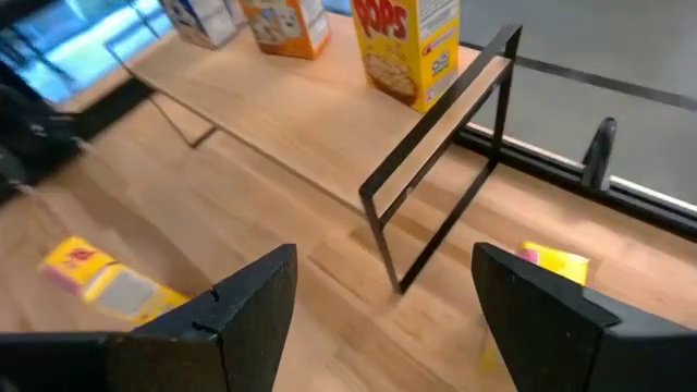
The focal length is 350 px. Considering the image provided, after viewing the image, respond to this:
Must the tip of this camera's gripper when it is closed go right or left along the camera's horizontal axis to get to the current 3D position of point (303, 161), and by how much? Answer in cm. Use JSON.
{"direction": "left", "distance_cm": 5.3}

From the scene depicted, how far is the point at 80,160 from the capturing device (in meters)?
0.60

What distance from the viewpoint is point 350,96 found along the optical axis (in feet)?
1.06

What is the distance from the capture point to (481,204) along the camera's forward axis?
0.40 m

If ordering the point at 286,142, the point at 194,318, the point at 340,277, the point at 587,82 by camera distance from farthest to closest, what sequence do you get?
the point at 587,82
the point at 340,277
the point at 286,142
the point at 194,318

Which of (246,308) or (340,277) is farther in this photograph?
(340,277)

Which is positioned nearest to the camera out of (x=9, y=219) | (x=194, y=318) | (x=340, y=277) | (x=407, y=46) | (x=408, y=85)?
(x=194, y=318)

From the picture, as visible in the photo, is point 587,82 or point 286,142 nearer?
point 286,142

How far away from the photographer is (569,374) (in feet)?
0.21

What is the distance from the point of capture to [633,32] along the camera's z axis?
68.58 inches

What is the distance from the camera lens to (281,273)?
0.293 feet

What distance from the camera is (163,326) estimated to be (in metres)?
0.06

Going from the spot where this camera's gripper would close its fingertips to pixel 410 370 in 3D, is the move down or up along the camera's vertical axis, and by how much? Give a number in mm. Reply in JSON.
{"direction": "down", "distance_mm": 140}

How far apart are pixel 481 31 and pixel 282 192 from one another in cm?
195.8

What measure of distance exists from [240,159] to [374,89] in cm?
27.8

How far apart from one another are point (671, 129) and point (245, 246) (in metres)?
1.62

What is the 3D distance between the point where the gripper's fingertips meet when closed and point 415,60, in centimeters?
18.8

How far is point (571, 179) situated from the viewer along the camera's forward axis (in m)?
0.38

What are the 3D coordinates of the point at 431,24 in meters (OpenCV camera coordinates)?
(0.051, -0.116, 0.237)

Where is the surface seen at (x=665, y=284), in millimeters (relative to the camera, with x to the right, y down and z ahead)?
(283, 81, 319)

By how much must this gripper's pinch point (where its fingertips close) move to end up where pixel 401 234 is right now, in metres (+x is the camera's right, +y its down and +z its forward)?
(0.041, 0.025, 0.291)

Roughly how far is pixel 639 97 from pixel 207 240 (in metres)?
1.76

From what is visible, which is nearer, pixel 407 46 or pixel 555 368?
pixel 555 368

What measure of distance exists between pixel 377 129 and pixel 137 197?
1.351 ft

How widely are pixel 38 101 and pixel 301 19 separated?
564 millimetres

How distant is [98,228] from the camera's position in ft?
1.64

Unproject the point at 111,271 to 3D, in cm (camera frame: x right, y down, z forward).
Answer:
(-20.7, 6.4, 29.6)
